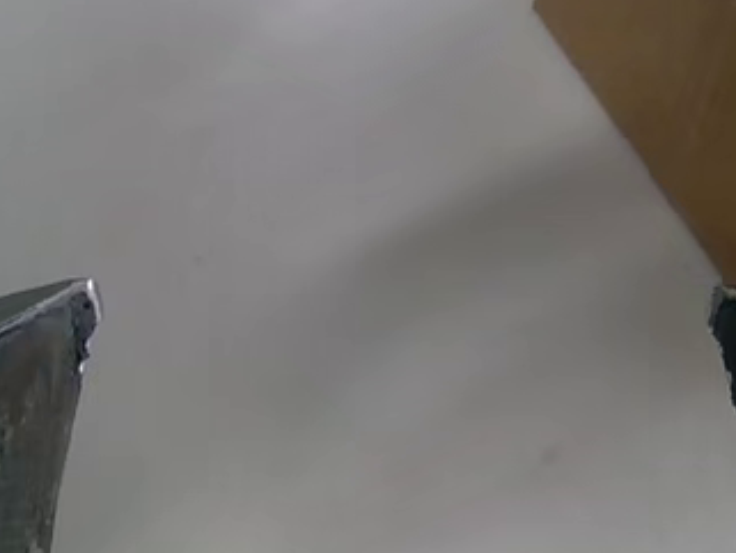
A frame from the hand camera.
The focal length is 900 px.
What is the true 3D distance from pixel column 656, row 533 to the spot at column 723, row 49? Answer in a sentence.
As the crow flies, pixel column 656, row 533 to the spot at column 723, row 49 is 88 millimetres.

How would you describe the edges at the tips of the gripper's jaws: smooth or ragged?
Ragged and chipped

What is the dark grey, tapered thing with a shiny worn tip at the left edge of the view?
It is one of the gripper's own fingers.

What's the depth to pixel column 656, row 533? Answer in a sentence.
The distance between the lens and pixel column 656, row 533 is 165 millimetres.

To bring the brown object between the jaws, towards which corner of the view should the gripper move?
The upper right corner

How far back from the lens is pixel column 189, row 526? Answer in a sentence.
In camera coordinates, pixel column 189, row 526 has a depth of 182 millimetres.

